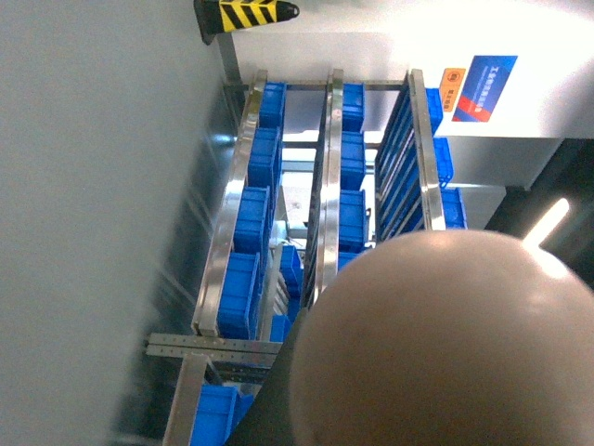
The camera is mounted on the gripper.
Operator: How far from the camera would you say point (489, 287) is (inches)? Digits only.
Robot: 2.9
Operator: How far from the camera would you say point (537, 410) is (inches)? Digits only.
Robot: 2.5
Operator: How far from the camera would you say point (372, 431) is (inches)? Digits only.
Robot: 2.7
